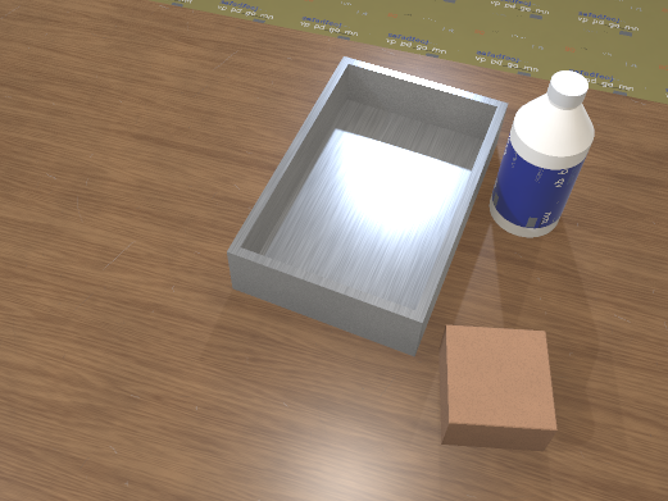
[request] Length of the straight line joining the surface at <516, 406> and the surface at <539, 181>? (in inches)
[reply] 8
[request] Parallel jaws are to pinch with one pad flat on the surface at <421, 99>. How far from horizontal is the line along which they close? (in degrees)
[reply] 0
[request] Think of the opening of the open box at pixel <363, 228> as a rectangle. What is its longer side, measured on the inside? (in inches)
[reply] 10
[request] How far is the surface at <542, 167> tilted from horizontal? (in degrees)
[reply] 90
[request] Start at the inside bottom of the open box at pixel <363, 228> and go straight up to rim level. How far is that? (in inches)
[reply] 2
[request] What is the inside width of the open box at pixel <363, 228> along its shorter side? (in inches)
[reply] 6
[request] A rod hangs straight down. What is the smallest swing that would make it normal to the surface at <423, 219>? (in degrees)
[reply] 0
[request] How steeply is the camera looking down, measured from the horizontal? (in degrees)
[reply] 56
